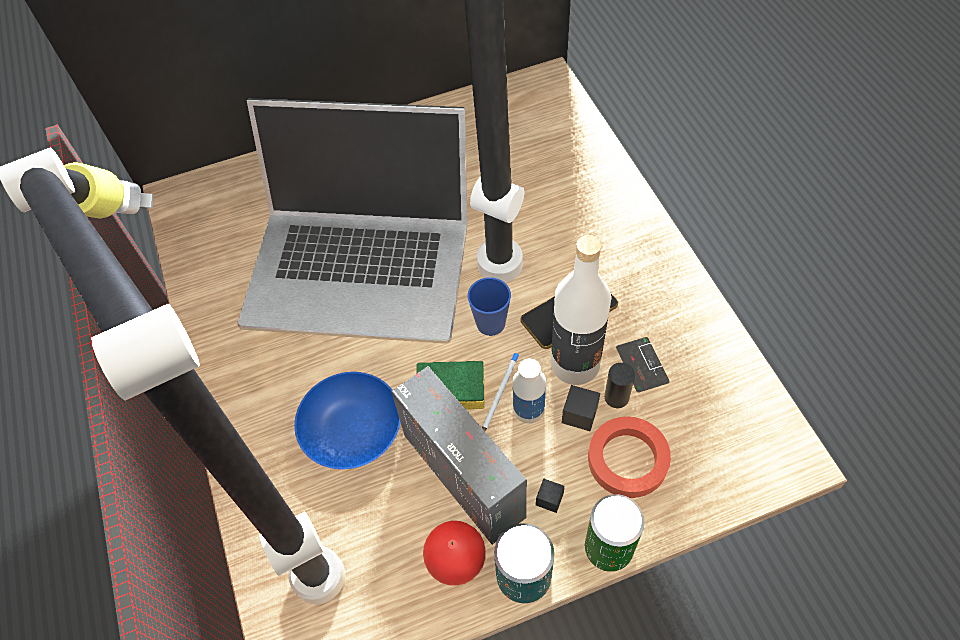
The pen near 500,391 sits four feet from the camera.
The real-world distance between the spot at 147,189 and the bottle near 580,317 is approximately three feet.
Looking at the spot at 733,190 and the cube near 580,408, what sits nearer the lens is the cube near 580,408.
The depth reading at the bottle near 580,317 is four feet.
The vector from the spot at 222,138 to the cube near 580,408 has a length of three feet.
